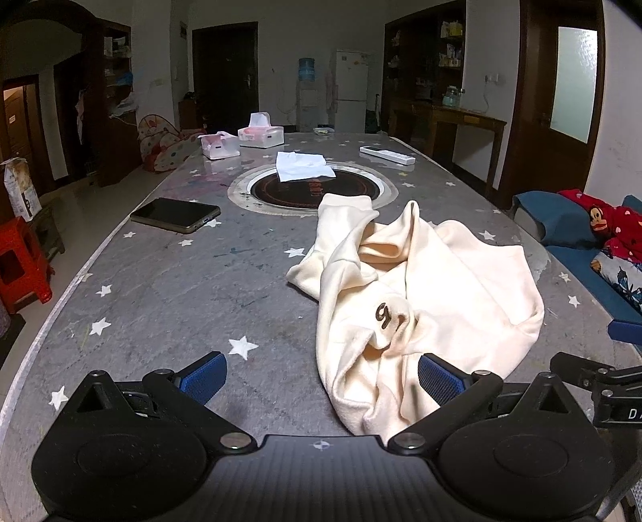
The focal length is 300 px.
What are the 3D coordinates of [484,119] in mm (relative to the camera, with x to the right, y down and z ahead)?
(1291, -1300, 1871)

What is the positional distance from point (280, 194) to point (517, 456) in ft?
1.665

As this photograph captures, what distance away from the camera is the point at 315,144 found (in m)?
0.830

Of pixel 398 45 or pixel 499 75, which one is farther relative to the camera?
pixel 398 45

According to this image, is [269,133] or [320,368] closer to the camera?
[320,368]

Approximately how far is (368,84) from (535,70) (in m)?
3.065

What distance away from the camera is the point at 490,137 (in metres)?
2.129

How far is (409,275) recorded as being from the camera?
0.282 m

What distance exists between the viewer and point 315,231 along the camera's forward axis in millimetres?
384

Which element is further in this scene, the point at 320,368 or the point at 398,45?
the point at 398,45

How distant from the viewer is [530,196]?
1.028 m

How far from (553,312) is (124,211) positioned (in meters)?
2.792

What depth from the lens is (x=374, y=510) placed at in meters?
0.040

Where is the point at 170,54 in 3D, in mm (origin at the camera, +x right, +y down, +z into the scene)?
(-2006, -3000, 2660)

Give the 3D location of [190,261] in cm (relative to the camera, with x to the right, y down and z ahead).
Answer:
(-15.6, -2.5, 32.7)

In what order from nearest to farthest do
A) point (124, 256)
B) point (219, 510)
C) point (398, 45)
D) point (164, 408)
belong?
point (219, 510) < point (164, 408) < point (124, 256) < point (398, 45)

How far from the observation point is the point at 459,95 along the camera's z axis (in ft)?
7.198

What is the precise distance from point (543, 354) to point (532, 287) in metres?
0.089

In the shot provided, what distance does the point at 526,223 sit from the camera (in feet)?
3.423

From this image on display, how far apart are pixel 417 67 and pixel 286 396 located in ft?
14.590

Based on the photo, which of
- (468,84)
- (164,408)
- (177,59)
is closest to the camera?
(164,408)

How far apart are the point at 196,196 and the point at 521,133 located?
97.42 inches

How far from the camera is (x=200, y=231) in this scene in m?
0.385
